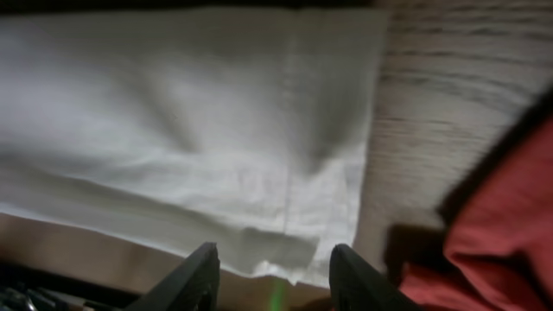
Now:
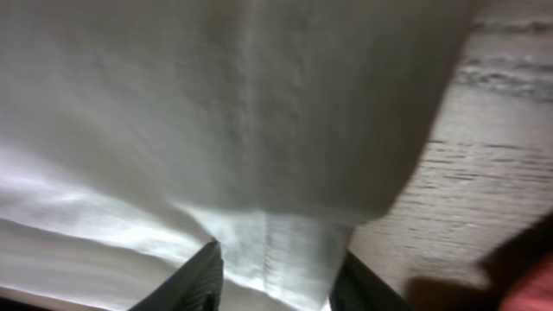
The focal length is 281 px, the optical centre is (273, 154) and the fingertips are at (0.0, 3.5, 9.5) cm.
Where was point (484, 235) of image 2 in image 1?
[435, 186]
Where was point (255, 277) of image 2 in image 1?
[275, 224]
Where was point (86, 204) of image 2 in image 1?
[153, 166]
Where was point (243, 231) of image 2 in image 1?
[270, 186]
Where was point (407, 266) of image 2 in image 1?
[387, 215]
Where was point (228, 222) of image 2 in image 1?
[259, 178]
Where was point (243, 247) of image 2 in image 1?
[268, 202]
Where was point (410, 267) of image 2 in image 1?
[389, 216]
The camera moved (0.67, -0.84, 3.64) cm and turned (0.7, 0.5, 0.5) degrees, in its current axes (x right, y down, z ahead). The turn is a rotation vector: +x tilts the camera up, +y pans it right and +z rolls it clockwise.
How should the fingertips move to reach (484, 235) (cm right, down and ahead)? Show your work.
In image 1: (435, 186)
Lens distortion: small
Without the rotation = (435, 186) rotated by (-0.7, -0.5, -0.5) degrees = (432, 188)
Disparity in x = 432 − 484 = -52 px
Pixels from centre = 432 − 273 = 159 px
Depth = (focal length × move right − pixels from centre × move ahead) ÷ disparity = (281 × 0.67 − 159 × 3.64) ÷ (-52) = (188.27 − 578.76) ÷ (-52) = -390.49 ÷ (-52) = 7.5 cm
Right of the camera = (x − centre x) × depth ÷ focal length = (484 − 273) × 7.5 ÷ 281 = 5.6 cm
Down from the camera = (y − centre y) × depth ÷ focal length = (235 − 154) × 7.5 ÷ 281 = 2.2 cm
From the fingertips = (right, down, depth) − fingertips = (5.6, 2.2, 7.5) − (0.0, 3.5, 9.5) = (5.6, -1.3, -2.0) cm
Would the fingertips close on that exact spot? no
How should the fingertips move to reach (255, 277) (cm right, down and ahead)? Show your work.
In image 1: (275, 224)
Lens distortion: small
Without the rotation = (275, 224) rotated by (-0.7, -0.5, -0.5) degrees = (273, 228)
Disparity in y = 228 − 277 = -49 px
Pixels from centre = 228 − 154 = 74 px
Depth = (focal length × move down − pixels from centre × move ahead) ÷ disparity = (281 × (-0.84) − 74 × 3.64) ÷ (-49) = (-236.04 − 269.36) ÷ (-49) = -505.4 ÷ (-49) = 10.3 cm
Right of the camera = (x − centre x) × depth ÷ focal length = (255 − 273) × 10.3 ÷ 281 = -0.7 cm
Down from the camera = (y − centre y) × depth ÷ focal length = (277 − 154) × 10.3 ÷ 281 = 4.5 cm
From the fingertips = (right, down, depth) − fingertips = (-0.7, 4.5, 10.3) − (0.0, 3.5, 9.5) = (-0.7, 1.0, 0.8) cm
Would the fingertips close on that exact spot? maybe
